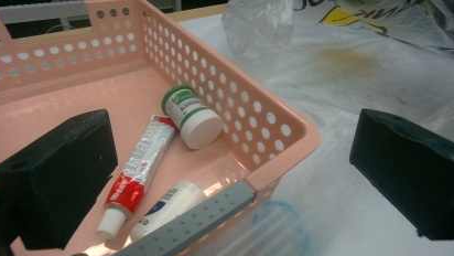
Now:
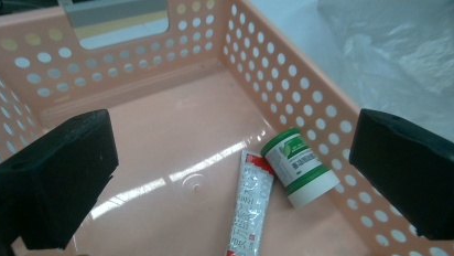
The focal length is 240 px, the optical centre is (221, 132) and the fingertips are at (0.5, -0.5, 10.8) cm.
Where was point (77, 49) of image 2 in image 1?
[8, 41]
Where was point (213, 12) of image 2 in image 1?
[130, 18]
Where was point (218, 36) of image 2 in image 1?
[140, 40]
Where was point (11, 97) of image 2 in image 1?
out of view
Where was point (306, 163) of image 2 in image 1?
[191, 106]
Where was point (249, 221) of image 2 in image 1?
[144, 154]
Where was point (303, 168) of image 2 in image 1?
[188, 109]
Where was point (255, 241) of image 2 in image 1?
[146, 166]
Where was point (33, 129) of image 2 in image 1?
out of view
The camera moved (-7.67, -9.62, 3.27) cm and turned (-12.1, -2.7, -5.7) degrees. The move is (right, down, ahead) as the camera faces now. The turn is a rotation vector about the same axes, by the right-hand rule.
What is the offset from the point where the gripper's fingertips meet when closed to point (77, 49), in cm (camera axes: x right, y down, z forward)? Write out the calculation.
Same point in image 1: (8, 41)
Lens distortion: small
With the camera's turn undone = (8, 41) rotated by (12.1, 2.7, 5.7) degrees = (17, -41)
Parallax in y = -41 − 49 = -90 px
Pixels from centre = -41 − 132 = -173 px
Depth = (focal length × move down − pixels from centre × move ahead) / parallax = (240 × (-9.62) − (-173) × 3.27) / (-90) = (-2308.8 − (-565.71)) / (-90) = -1743.09 / (-90) = 19.4 cm
Right of the camera ≈ -11.8 cm
Down from the camera ≈ -6.8 cm
From the fingertips = (right, down, depth) − fingertips = (-11.8, -6.8, 19.4) − (0.5, -0.5, 10.8) = (-12.3, -6.3, 8.6) cm
Between the fingers? no
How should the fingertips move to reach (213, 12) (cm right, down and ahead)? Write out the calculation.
Same point in image 1: (130, 18)
Lens distortion: small
With the camera's turn undone = (130, 18) rotated by (12.1, 2.7, 5.7) degrees = (147, -59)
Parallax in y = -59 − 12 = -71 px
Pixels from centre = -59 − 132 = -191 px
Depth = (focal length × move down − pixels from centre × move ahead) / parallax = (240 × (-9.62) − (-191) × 3.27) / (-71) = (-2308.8 − (-624.57)) / (-71) = -1684.23 / (-71) = 23.7 cm
Right of the camera = (x − centre x) × depth / focal length = (213 − 221) × 23.7 / 240 = -0.8 cm
Down from the camera = (y − centre y) × depth / focal length = (12 − 132) × 23.7 / 240 = -11.8 cm
From the fingertips = (right, down, depth) − fingertips = (-0.8, -11.8, 23.7) − (0.5, -0.5, 10.8) = (-1.3, -11.3, 12.9) cm
Between the fingers? no
